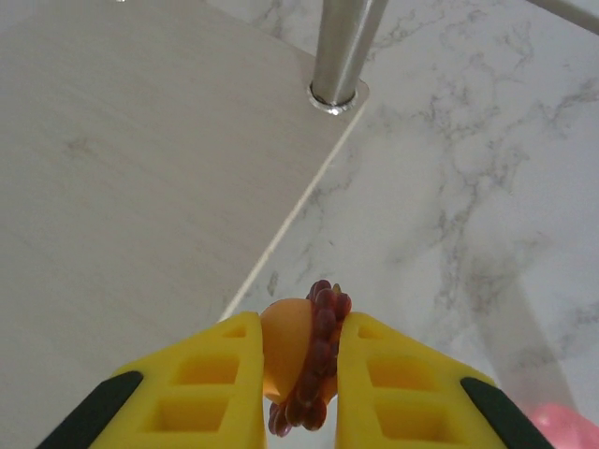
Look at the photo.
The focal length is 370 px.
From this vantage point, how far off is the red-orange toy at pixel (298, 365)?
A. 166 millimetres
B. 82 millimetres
B.

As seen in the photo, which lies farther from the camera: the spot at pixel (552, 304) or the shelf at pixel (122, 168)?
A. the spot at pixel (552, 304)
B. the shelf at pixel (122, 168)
A.

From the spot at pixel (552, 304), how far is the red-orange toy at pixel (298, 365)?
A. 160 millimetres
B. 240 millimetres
B.

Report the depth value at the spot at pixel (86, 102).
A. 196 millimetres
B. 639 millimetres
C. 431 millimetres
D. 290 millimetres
A.

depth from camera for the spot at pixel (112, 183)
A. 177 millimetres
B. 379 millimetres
A.

